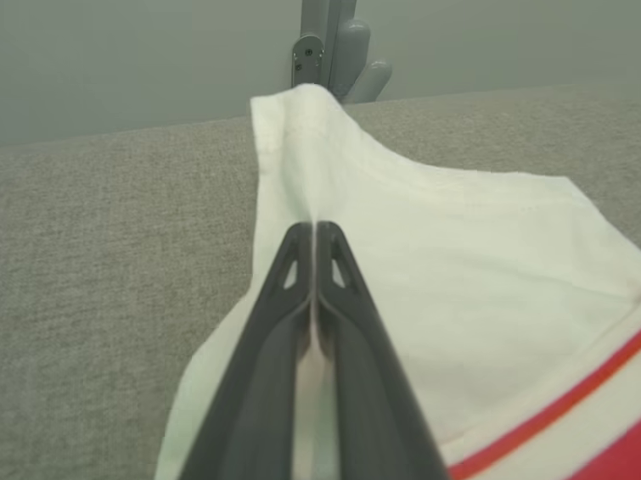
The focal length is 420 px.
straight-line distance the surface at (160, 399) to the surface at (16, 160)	12 centimetres.
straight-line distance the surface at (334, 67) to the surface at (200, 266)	41 centimetres.
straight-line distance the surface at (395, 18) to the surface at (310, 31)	10 centimetres.
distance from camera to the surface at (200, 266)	13 centimetres.
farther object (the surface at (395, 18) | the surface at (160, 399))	The surface at (395, 18).
